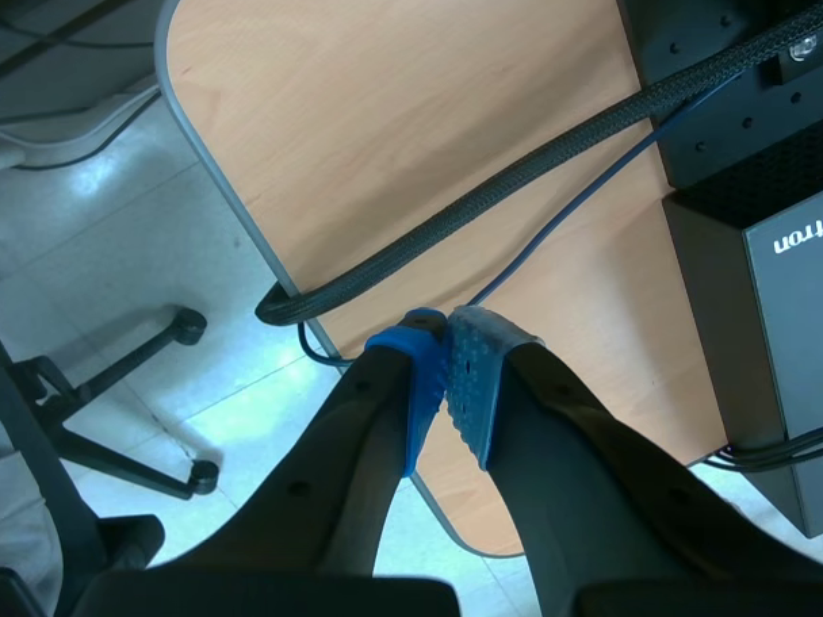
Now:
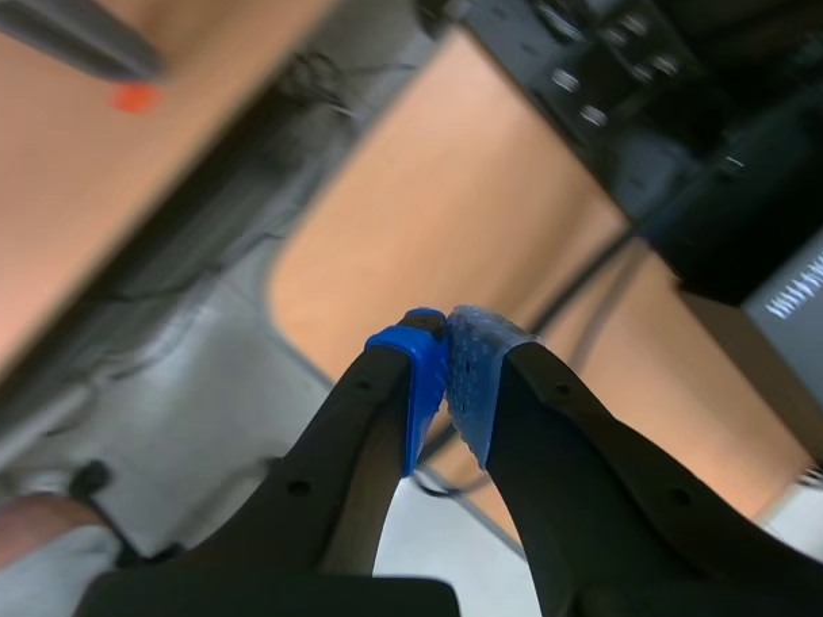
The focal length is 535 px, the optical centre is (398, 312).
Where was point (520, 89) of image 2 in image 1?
out of view
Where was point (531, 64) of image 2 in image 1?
out of view
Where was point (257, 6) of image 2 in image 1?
out of view
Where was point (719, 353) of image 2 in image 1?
[682, 294]
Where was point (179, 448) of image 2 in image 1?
[81, 267]
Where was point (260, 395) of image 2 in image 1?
[183, 237]
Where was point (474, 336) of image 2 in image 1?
on the gripper
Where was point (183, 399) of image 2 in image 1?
[96, 216]
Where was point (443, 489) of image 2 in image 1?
[328, 354]
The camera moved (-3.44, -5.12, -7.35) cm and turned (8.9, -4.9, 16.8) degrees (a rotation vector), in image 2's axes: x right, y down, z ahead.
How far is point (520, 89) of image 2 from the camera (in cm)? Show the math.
Match in image 1: out of view, so can't triangulate
Depth by eye ≈ 36.1 cm
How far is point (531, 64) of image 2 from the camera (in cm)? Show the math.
Match in image 1: out of view, so can't triangulate
Depth by eye ≈ 35.3 cm
